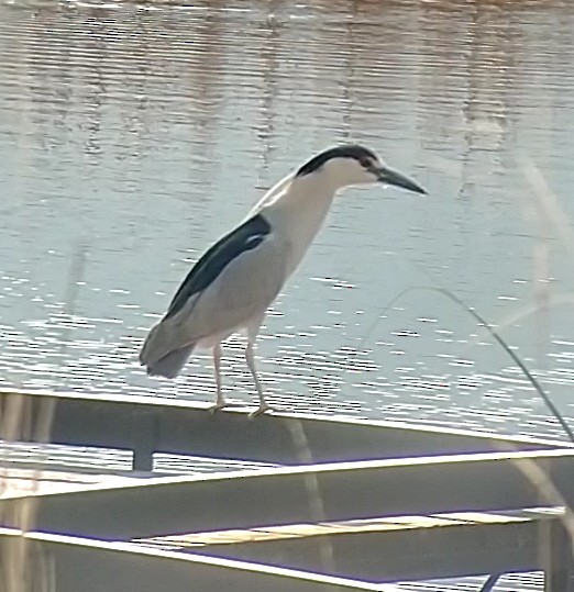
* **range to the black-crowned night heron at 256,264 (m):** 3.29
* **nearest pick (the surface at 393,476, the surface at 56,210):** surface at 393,476
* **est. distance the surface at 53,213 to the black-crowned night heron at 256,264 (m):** 1.09
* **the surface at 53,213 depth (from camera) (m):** 4.30
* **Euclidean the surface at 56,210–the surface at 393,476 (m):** 2.10
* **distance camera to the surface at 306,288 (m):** 3.78
